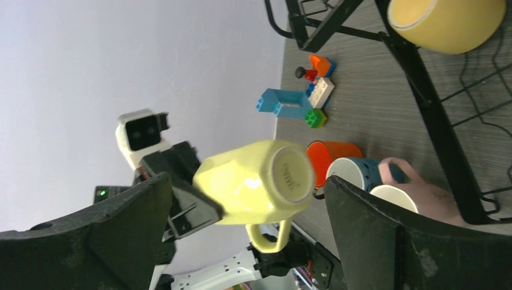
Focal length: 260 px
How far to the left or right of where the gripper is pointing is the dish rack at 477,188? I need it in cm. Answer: right 27.4 cm
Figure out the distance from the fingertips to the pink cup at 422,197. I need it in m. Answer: around 0.266 m
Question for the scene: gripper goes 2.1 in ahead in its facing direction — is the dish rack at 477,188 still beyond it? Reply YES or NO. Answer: YES
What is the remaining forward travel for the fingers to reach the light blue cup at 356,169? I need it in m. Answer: around 0.142 m
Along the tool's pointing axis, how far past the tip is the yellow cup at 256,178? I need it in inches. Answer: around 1.0 in
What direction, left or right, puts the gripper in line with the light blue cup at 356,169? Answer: right
